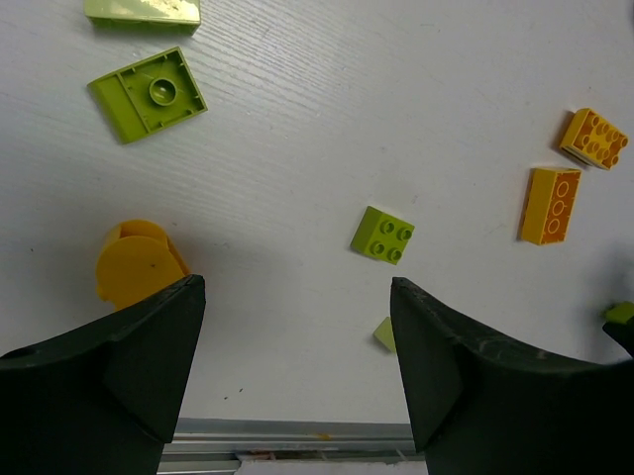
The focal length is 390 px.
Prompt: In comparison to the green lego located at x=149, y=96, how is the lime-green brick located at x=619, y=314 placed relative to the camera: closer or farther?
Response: Farther

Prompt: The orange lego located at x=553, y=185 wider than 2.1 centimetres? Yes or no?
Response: Yes

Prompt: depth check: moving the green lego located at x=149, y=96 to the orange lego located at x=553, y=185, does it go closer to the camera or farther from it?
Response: Farther

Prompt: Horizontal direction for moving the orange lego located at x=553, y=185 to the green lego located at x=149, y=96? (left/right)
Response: Left

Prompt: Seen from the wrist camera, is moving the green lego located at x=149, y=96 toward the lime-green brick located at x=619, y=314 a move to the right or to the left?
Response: Right

